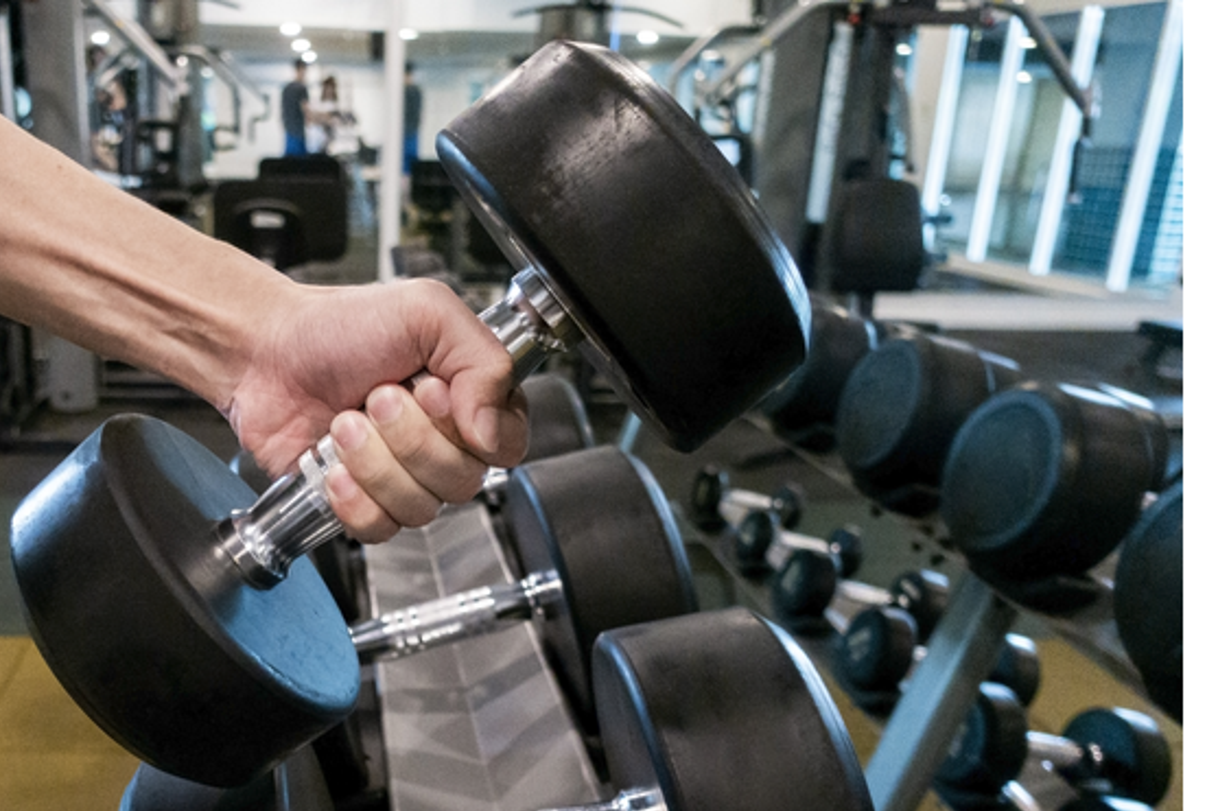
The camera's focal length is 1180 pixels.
So how far away from us is the chrome dumbbell handle at pixel [309, 484] in this picture? Tell me briefly.
That's 40.0 cm.
Can you estimate how long the chrome dumbbell handle at pixel [309, 484] is? Tell me briefly.
Maybe 14.0 cm.
